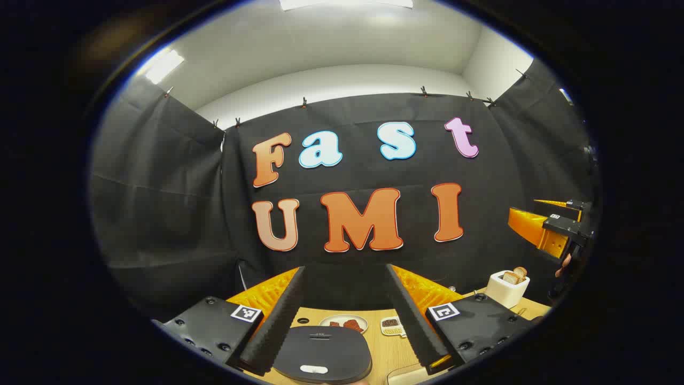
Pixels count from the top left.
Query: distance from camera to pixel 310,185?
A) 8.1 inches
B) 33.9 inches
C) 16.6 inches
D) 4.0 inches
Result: B
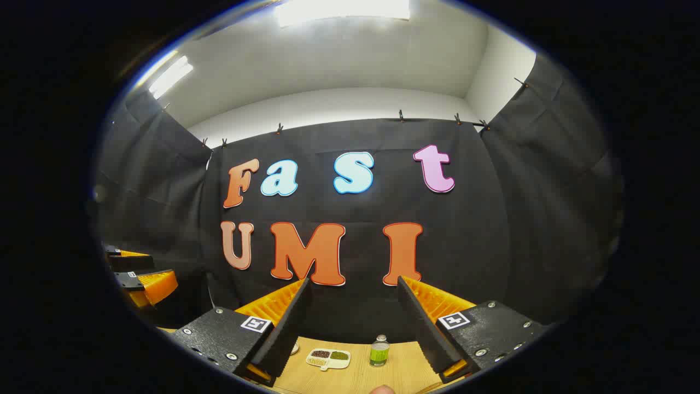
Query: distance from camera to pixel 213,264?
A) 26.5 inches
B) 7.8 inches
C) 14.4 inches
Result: A
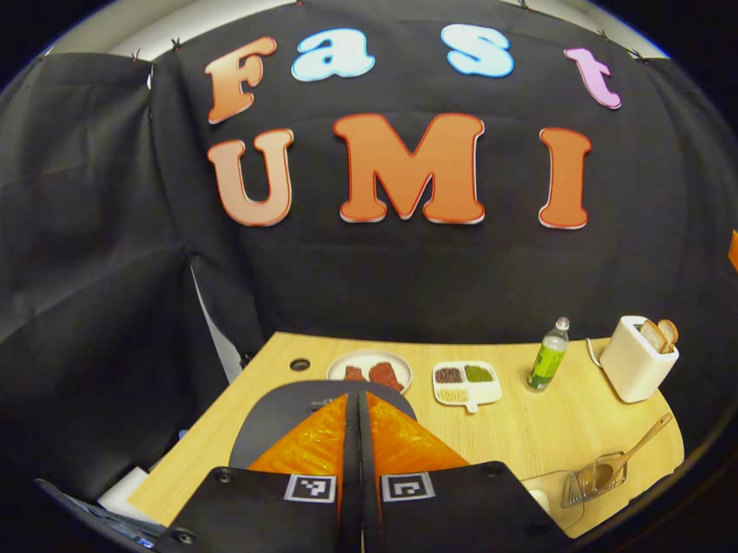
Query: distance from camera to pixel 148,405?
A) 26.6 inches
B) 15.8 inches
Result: A
